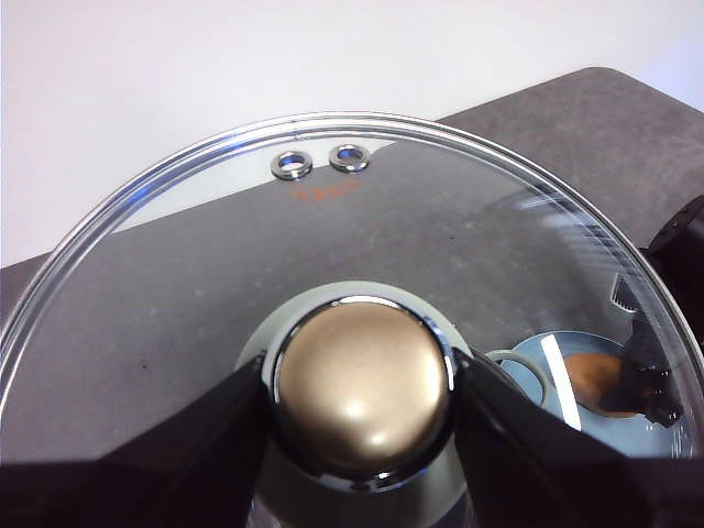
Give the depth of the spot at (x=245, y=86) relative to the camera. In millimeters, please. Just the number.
742

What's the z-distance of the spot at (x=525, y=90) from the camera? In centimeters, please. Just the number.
104.7

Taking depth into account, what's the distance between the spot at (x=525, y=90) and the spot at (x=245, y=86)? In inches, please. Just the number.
23.8

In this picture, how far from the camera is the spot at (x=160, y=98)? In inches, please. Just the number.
27.4

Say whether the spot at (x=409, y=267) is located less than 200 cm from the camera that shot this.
yes

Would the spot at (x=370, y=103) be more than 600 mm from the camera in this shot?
yes

